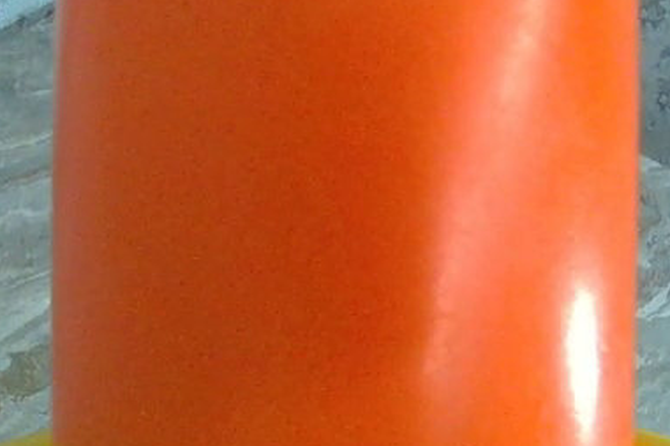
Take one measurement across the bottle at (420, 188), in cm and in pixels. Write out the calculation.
Physical span ≈ 5.0 cm
Edge pixels: (53, 187), (635, 189)
Span in the image = √((635 - 53)² + (189 - 187)²) = 582 px
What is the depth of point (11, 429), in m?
0.341
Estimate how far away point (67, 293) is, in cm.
5.7
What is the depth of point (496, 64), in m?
0.050
